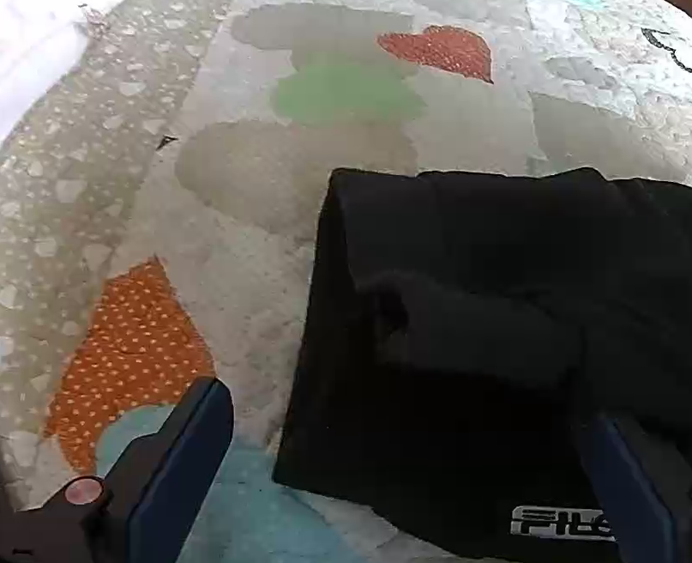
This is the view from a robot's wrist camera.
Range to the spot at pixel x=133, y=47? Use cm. 32.9 centimeters from the camera.
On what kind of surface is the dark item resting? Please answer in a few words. A patterned fabric cover
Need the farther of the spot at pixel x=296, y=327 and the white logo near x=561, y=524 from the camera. That would be the spot at pixel x=296, y=327.
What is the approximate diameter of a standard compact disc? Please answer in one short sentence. A standard compact disc is approximately 12 centimetres in diameter.
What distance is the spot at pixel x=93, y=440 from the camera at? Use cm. Roughly 16.8 centimeters from the viewpoint.
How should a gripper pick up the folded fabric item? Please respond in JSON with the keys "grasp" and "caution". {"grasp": "Pinch a raised fold between the jaws and lift slowly.", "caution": "Avoid catching the cover underneath."}
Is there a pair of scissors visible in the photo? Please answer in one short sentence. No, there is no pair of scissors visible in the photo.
